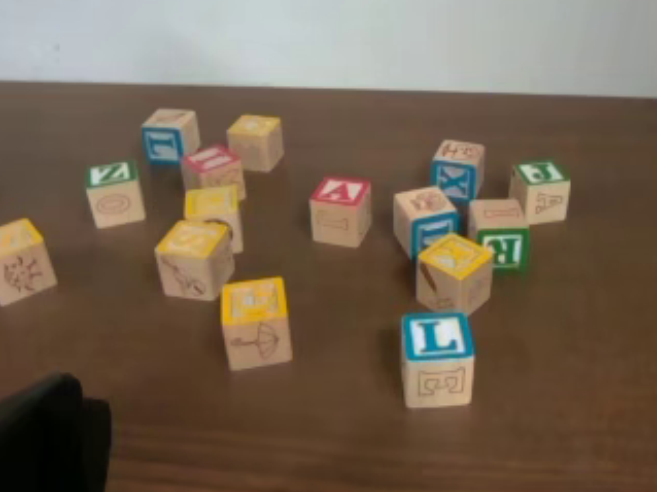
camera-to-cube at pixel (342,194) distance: 420 mm
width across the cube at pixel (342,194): 36 mm
